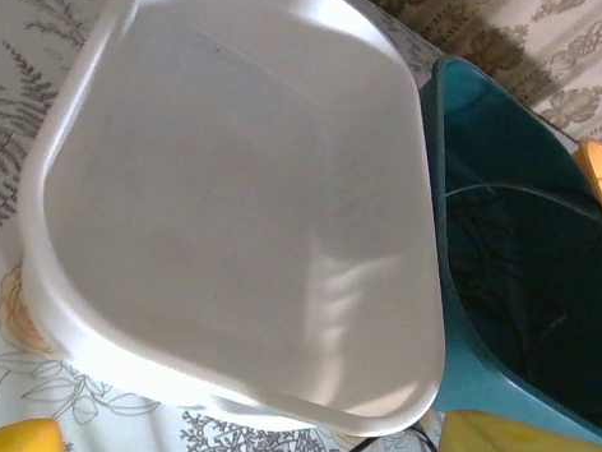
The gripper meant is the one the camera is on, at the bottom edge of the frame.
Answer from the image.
Estimate how far the white tray at x=211, y=206 sits to the left or right of the gripper tips. In mm, please.
Looks like 18 mm to the left.
Which way, and how far, should the hand shift sideways to be centered on the teal bin at x=519, y=282? In mm, please.
Maybe 200 mm to the right.
How much approach distance remains between the fingertips and the teal bin at x=519, y=282? In mm, please.
About 248 mm.
i need the depth for the white tray at x=211, y=206
In mm, please.
Approximately 248 mm.
